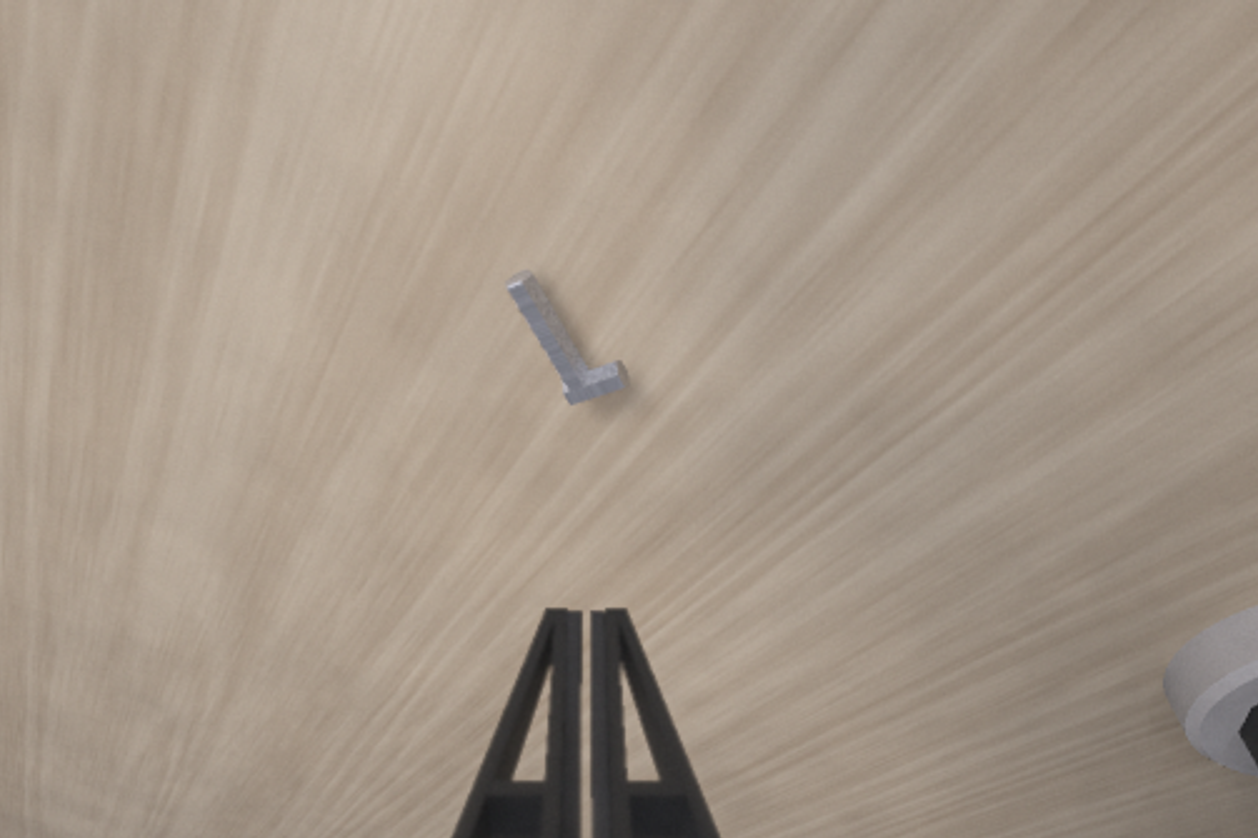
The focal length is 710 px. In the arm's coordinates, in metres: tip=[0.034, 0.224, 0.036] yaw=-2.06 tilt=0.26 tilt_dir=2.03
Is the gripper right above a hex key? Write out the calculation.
Hex key: pixel (561, 343)
Going straight down, the gripper lands at: (655, 252)
Offset right in the picture: about -0.025 m
Offset up in the picture: about -0.026 m
Picture right, in the arm's axes = (cos(yaw), sin(yaw)) = (cos(-2.06), sin(-2.06)) = (-0.470, -0.883)
Picture up, in the arm's axes = (-sin(yaw), cos(yaw)) = (0.883, -0.470)
Move = offset right * picture right + offset up * picture up = -0.025 * (-0.470, -0.883) + (-0.026) * (0.883, -0.470) = (-0.011, 0.034) m
Goal = tip + move = (0.034, 0.224) + (-0.011, 0.034) = (0.023, 0.258) m
Length of the move = sqrt((-0.011)^2 + 0.034^2) = 0.036 m
Lined up (within 0.02 m)? 0.036 >= 0.02, so no
